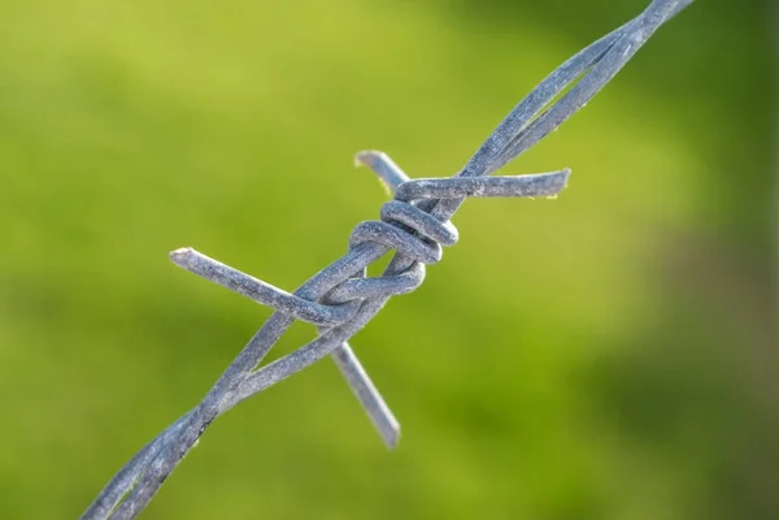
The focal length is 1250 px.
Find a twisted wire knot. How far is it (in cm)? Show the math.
Location: (384, 230)
Edge pixels: (213, 281), (568, 172)
Size in pixels = √((568 - 213)² + (281 - 172)²) = 371 px
Actual size ≈ 3.7 cm
Distance = focal length × actual size / size in pixels = 1250 × 3.7 / 371 = 12.5 cm
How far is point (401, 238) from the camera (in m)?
0.125
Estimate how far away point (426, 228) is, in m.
0.124
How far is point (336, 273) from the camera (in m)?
0.125
